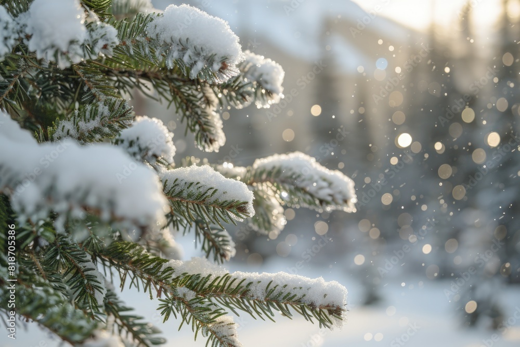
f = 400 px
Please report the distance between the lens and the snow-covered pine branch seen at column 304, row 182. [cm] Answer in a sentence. The z-distance from the camera to the snow-covered pine branch seen at column 304, row 182 is 43.8 centimetres.
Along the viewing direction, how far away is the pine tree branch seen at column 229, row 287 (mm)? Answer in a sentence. The pine tree branch seen at column 229, row 287 appears at a camera distance of 333 millimetres.
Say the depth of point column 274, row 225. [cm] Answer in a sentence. The distance between the lens and point column 274, row 225 is 49.2 centimetres.
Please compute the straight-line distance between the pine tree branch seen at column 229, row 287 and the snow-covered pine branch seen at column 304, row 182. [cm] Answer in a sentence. Between the pine tree branch seen at column 229, row 287 and the snow-covered pine branch seen at column 304, row 182, the distance is 15.5 centimetres.
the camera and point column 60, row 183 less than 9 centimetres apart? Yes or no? no
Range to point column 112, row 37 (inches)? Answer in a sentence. The depth of point column 112, row 37 is 11.6 inches.
